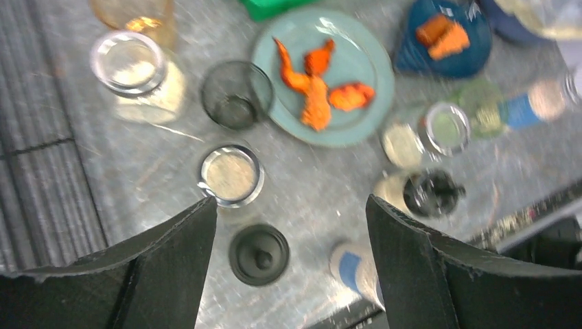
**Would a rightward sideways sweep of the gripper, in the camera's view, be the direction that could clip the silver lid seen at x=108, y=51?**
no

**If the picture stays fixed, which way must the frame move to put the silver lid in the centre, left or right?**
left

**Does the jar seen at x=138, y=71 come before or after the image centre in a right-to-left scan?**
after

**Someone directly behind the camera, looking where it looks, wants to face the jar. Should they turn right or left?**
left

